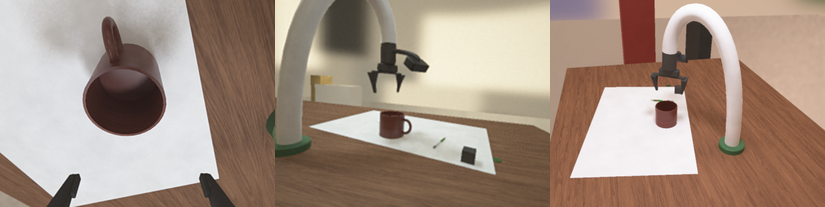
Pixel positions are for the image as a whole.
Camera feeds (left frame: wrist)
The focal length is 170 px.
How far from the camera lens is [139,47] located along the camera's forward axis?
0.21 metres

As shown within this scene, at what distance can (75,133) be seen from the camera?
30.2cm

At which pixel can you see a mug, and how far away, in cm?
(124, 89), 24.8 cm

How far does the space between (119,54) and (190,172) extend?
0.964 ft

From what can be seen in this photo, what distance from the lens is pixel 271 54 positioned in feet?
0.73

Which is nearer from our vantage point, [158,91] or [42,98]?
[158,91]

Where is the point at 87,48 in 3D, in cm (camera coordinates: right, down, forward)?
(-6.3, -7.0, 21.9)

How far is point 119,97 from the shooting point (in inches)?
10.05

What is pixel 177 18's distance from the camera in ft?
0.66

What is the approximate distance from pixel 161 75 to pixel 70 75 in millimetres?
127

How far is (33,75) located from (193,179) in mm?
358

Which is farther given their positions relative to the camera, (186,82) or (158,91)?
(186,82)

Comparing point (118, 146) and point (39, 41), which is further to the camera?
point (118, 146)

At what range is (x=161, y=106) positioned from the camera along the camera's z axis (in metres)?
0.19

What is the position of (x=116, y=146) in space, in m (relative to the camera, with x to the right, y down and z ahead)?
(-0.039, 0.079, 0.318)

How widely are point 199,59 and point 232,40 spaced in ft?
0.14

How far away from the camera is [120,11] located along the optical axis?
0.20 m

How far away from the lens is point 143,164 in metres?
0.35
